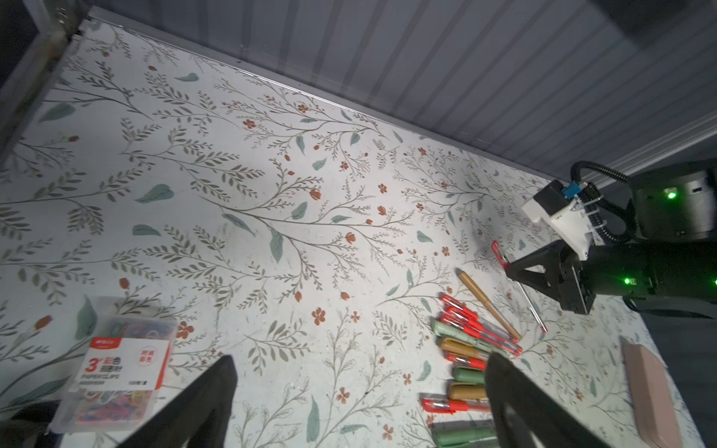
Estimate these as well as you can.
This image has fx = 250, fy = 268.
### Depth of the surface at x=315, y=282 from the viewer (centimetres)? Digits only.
29.8

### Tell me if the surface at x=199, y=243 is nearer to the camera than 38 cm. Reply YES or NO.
YES

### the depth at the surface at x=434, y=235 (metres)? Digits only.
0.417

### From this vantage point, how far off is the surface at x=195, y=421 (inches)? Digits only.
2.9

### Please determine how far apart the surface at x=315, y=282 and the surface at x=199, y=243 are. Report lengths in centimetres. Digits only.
12.9

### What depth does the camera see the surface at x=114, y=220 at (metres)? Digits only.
0.237

